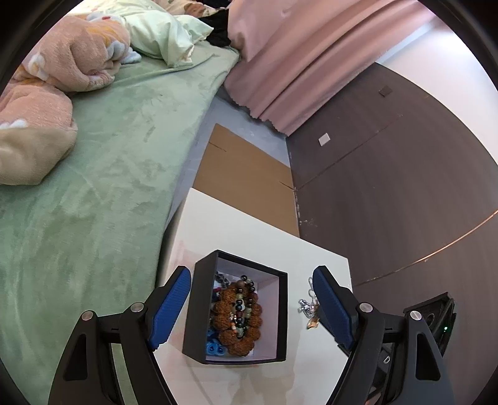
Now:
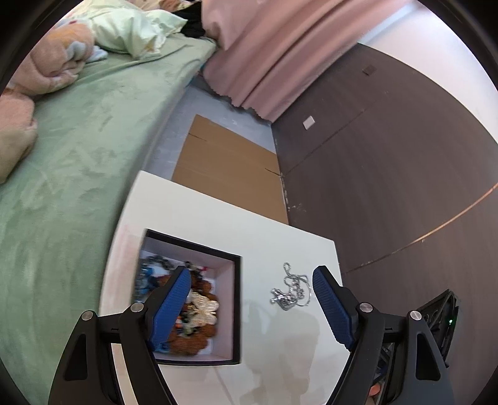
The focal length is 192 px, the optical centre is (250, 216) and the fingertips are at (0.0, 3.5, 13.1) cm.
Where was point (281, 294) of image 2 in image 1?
[307, 304]
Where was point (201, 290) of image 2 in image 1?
[251, 300]
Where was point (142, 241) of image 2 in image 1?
[213, 261]
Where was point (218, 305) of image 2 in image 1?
[261, 313]
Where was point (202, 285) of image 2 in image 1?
[252, 295]
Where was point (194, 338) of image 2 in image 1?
[245, 341]
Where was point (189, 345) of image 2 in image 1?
[243, 347]
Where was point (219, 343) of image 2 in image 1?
[264, 345]
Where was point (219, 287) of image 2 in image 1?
[262, 298]
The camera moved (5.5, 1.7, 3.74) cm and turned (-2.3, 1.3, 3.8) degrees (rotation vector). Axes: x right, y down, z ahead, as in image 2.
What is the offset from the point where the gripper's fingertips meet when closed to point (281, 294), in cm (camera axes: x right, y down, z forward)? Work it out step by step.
In image 1: (307, 304)
Lens distortion: too large to triangulate
Estimated depth ≈ 28.1 cm
Right of the camera ≈ 4.9 cm
Down from the camera ≈ 12.2 cm
Offset = (right, down, depth) - fingertips = (4.9, 12.2, 28.1) - (0.0, 3.5, 13.1) = (4.9, 8.7, 15.0) cm
Would closing now pinch that exact spot? no
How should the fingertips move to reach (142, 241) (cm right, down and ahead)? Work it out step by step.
In image 1: (213, 261)
Lens distortion: too large to triangulate
Estimated depth ≈ 15.1 cm
Right of the camera ≈ -9.6 cm
Down from the camera ≈ 2.2 cm
Offset = (right, down, depth) - fingertips = (-9.6, 2.2, 15.1) - (0.0, 3.5, 13.1) = (-9.6, -1.3, 2.0) cm
Would closing now pinch that exact spot? no
